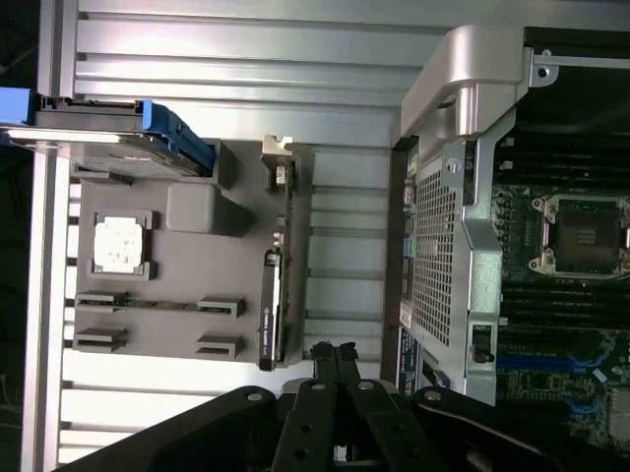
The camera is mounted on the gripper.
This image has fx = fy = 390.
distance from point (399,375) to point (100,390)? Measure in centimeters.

28.6 cm

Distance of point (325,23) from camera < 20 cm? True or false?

false

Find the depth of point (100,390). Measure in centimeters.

37.2 cm

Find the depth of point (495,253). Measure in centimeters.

20.1 cm

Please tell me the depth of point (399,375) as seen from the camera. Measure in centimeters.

35.1 cm

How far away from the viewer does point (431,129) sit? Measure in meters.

0.289 m

